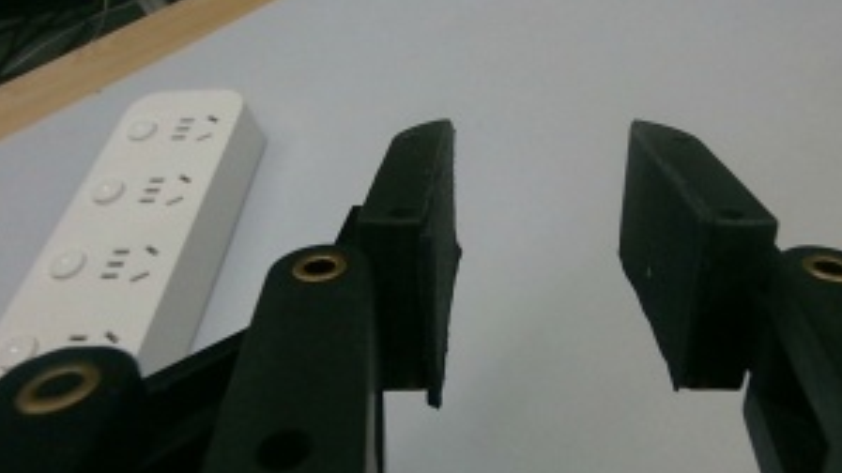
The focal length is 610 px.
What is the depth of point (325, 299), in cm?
7.0
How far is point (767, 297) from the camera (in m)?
0.08
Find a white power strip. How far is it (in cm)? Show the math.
Pixel: (114, 291)
Edge pixels: (47, 248), (194, 337)
Size in pixels = sqrt((194 - 47)^2 + (337 - 248)^2) = 172 px
Physical size ≈ 8.0 cm
Distance = focal length * physical size / size in pixels = 610 * 8.0 / 172 = 28.4 cm
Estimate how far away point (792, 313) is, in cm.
7.1
